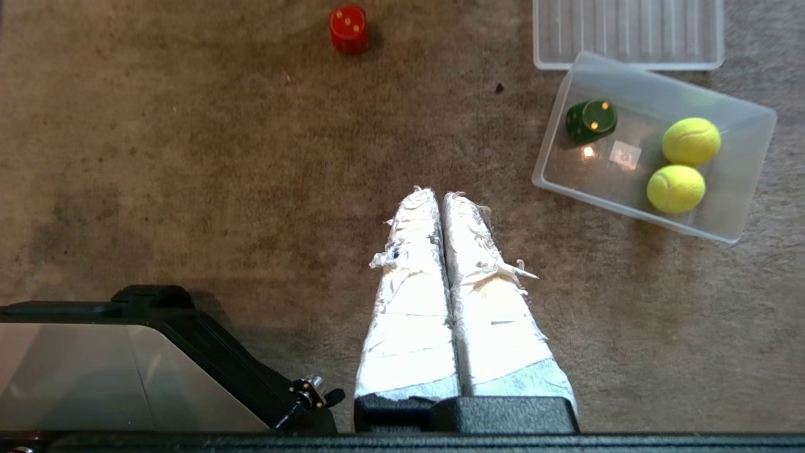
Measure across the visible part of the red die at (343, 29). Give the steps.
True span ~ 5.1 cm
Edges: (330, 31), (367, 27)
Span in the image = sqrt((367 - 330)**2 + (31 - 27)**2) = 37 px
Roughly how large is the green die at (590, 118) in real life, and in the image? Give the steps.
True span ~ 5.1 cm
Edges: (585, 102), (597, 139)
Span in the image = sqrt((597 - 585)**2 + (139 - 102)**2) = 39 px
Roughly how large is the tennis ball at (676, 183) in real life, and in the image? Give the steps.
True span ~ 6.4 cm
Edges: (676, 165), (676, 213)
Span in the image = 213 - 165 = 48 px
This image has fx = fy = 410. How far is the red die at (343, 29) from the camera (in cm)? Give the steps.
Distance from the camera = focal length * true span / span in the image = 410 * 5.1 / 37 = 56.5 cm
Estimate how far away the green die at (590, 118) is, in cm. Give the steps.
Distance from the camera = focal length * true span / span in the image = 410 * 5.1 / 39 = 53.6 cm
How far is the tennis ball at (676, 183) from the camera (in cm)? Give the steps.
Distance from the camera = focal length * true span / span in the image = 410 * 6.4 / 48 = 54.7 cm
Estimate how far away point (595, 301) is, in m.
0.577
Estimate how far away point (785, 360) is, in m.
0.574
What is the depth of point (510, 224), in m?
0.579
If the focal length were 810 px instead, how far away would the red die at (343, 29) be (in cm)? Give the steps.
Distance from the camera = focal length * true span / span in the image = 810 * 5.1 / 37 = 111.6 cm
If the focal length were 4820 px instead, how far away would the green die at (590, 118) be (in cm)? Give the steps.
Distance from the camera = focal length * true span / span in the image = 4820 * 5.1 / 39 = 630.3 cm
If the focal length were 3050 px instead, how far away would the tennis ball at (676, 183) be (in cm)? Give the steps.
Distance from the camera = focal length * true span / span in the image = 3050 * 6.4 / 48 = 406.7 cm
